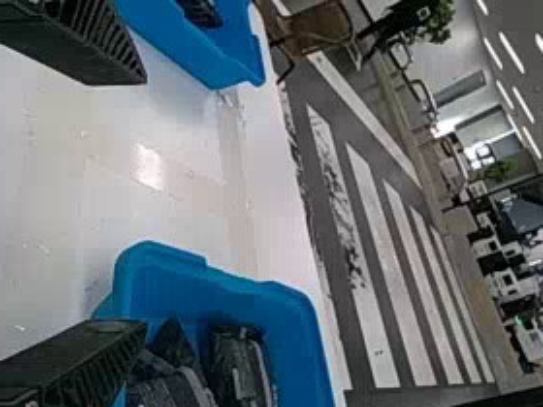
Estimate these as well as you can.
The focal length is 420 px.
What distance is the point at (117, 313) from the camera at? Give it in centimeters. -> 26.5cm
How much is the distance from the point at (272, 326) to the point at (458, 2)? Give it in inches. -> 317.7in
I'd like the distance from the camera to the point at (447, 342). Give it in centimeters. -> 421.0cm
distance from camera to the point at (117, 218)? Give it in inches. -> 15.1in
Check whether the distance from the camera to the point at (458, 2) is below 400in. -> Yep
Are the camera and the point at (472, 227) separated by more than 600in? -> Nope
